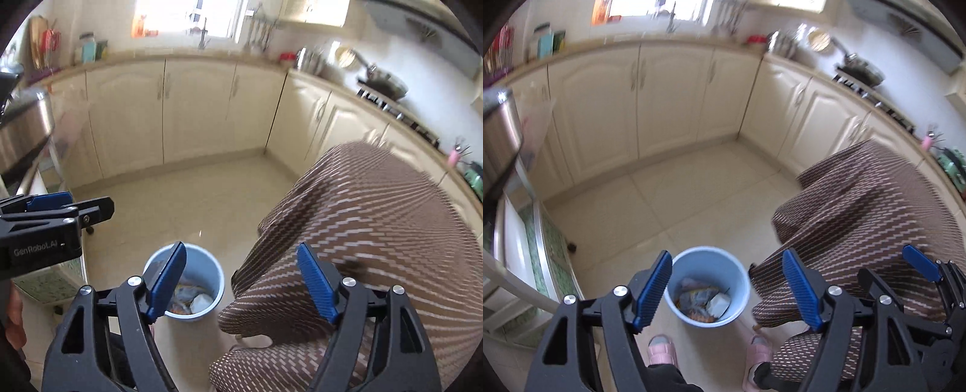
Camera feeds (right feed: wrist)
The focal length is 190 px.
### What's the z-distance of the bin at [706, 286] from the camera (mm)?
651 mm

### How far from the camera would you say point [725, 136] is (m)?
1.467 m

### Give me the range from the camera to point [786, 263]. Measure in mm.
108 mm

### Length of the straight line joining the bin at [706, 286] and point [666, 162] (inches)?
33.0 in

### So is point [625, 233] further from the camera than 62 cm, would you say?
yes

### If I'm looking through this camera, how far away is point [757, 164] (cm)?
139.7 cm

